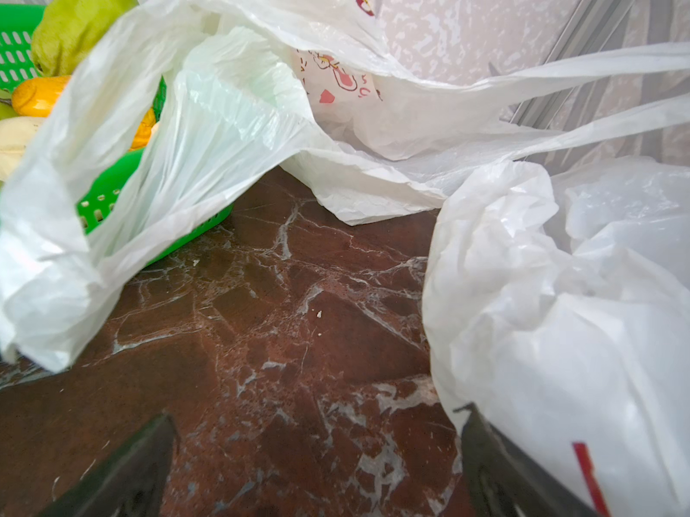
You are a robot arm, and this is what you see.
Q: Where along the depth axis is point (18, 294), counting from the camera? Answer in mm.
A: Roughly 55 mm.
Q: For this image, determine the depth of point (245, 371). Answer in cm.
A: Maybe 17.0 cm.
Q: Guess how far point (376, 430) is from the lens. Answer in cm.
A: 16.8 cm or so.
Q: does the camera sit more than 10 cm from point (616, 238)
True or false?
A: True.
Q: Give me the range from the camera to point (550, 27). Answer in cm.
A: It's about 38.9 cm away.
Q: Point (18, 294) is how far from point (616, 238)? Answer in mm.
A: 291 mm or so.
